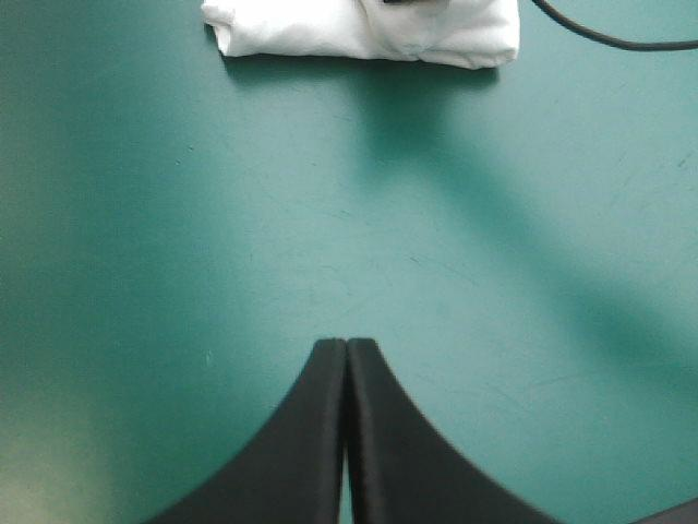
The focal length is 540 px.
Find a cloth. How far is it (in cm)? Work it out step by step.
Position in the image: (464, 33)
Opposite edges: (216, 34), (518, 34)
Size in the image = 518 - 216 = 302 px
Physical size ≈ 21.4 cm
Distance from the camera = focal length · physical size / size in the image = 540 · 21.4 / 302 = 38.3 cm
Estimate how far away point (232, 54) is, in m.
0.387
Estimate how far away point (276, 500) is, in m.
0.062
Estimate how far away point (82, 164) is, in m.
0.355
